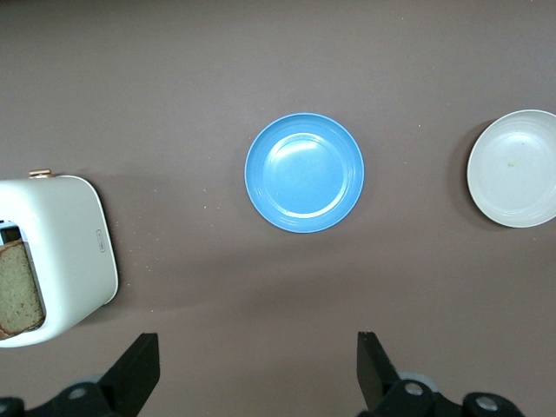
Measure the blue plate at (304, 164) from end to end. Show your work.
True span: about 19.8 cm
Opposite edges: (304, 113), (304, 232)
Apparent span = 232 - 113 = 119 px
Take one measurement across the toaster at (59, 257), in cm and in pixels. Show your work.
True span: about 23.1 cm
Opposite edges: (59, 175), (59, 334)
Apparent span = 334 - 175 = 159 px
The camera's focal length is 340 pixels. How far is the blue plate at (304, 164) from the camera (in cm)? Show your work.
Depth = focal length * true span / apparent span = 340 * 19.8 / 119 = 56.6 cm
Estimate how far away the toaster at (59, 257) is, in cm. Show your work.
Depth = focal length * true span / apparent span = 340 * 23.1 / 159 = 49.4 cm
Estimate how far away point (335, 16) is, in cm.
55.2
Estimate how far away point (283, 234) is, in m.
0.59
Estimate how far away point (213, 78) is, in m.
0.56
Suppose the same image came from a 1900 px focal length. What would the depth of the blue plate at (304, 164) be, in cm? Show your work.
Depth = focal length * true span / apparent span = 1900 * 19.8 / 119 = 316.1 cm
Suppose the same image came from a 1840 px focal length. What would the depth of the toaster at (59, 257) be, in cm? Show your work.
Depth = focal length * true span / apparent span = 1840 * 23.1 / 159 = 267.3 cm
